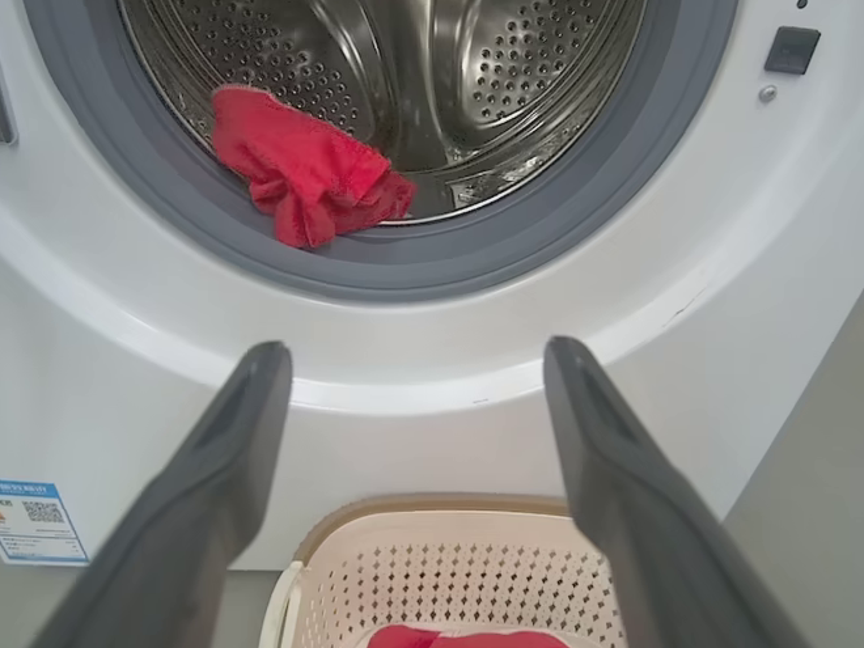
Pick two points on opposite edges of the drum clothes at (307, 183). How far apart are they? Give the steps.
Physical size ≈ 12.1 cm
Opposite edges: (212, 132), (380, 223)
Size in the image = sqrt((380 - 212)^2 + (223 - 132)^2) = 191 px
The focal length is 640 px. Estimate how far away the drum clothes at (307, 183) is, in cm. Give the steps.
Distance from the camera = focal length * physical size / size in the image = 640 * 12.1 / 191 = 40.5 cm
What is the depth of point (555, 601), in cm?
53.3
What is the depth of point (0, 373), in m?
0.406
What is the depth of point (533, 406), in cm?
44.1
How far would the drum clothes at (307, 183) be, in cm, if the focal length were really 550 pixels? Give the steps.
Distance from the camera = focal length * physical size / size in the image = 550 * 12.1 / 191 = 34.8 cm
